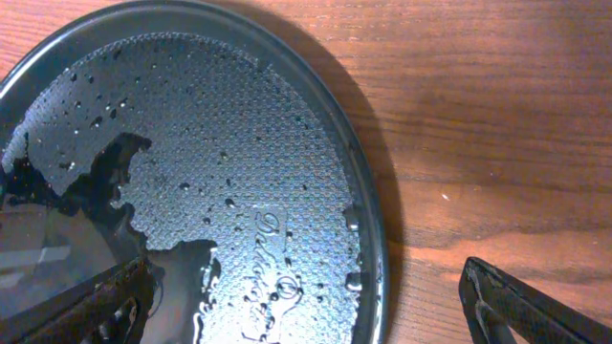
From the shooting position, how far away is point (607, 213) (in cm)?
15.5

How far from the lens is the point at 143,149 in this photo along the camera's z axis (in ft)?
0.766

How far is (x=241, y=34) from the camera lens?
0.204 metres

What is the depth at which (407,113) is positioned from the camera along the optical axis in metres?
0.186

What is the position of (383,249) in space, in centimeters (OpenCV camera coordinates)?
(4.4, 4.3, 16.9)

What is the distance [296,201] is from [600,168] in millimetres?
162

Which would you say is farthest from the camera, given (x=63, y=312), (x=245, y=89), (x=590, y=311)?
(x=245, y=89)

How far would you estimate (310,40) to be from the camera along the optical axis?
0.678 feet

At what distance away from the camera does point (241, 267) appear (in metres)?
0.204

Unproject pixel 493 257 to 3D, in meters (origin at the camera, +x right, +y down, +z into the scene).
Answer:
(0.104, 0.047, 0.167)

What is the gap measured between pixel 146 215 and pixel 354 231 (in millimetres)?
153

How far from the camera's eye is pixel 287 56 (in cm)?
19.5

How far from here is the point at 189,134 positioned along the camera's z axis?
223 mm

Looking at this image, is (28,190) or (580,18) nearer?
(580,18)

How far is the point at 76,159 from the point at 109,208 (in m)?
0.054

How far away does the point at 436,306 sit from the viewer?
173 mm

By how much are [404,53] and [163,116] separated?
174 mm

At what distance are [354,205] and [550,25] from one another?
0.147 meters

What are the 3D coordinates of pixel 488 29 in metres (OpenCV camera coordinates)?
(0.107, -0.082, 0.178)

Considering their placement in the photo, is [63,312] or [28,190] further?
[28,190]

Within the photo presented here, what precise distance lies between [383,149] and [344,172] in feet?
0.091

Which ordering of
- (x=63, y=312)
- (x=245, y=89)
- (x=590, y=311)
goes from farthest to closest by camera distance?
(x=245, y=89) > (x=590, y=311) > (x=63, y=312)

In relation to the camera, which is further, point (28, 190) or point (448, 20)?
point (28, 190)
